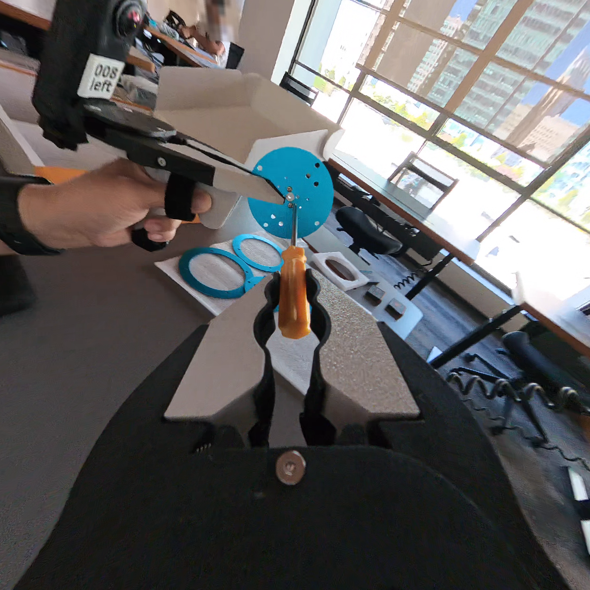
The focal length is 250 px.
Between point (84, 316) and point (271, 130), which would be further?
point (271, 130)

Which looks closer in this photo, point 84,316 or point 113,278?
point 84,316

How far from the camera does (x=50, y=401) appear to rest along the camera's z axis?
20.7 centimetres

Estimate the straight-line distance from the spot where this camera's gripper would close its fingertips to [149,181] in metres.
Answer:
0.16

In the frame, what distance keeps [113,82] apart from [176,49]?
2525 mm

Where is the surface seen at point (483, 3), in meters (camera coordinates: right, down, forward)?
(1.840, -2.850, 2.421)

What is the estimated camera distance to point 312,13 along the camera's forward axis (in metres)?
3.38

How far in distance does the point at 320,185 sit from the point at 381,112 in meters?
3.91

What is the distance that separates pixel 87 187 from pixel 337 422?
250 mm

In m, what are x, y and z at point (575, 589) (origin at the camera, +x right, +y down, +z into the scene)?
(1.209, 1.270, 1.066)

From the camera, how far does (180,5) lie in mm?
3063

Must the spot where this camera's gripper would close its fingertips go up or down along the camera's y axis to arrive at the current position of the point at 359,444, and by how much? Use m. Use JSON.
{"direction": "down", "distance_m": 0.048}

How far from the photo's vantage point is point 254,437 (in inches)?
10.09

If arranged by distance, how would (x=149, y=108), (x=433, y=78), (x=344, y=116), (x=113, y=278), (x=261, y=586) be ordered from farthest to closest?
(x=344, y=116), (x=433, y=78), (x=149, y=108), (x=113, y=278), (x=261, y=586)

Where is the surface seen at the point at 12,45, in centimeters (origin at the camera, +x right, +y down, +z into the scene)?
(-102.2, -90.3, 89.5)

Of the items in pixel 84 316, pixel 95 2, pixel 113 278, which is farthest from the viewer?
pixel 113 278

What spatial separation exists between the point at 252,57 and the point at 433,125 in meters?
2.92

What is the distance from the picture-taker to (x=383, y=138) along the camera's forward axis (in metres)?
3.30

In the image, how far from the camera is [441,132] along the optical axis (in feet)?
9.51

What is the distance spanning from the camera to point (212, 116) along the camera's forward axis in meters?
0.65

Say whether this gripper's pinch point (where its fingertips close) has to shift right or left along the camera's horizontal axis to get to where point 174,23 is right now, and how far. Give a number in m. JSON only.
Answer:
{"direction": "left", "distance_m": 1.381}

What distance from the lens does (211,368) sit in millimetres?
76

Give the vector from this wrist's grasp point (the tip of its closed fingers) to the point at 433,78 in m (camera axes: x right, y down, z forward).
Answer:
(1.569, -2.437, 2.649)

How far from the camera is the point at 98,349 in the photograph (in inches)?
9.85

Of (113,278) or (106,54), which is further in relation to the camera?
(113,278)

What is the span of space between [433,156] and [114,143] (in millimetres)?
3711

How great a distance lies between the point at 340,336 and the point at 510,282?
12.363 feet
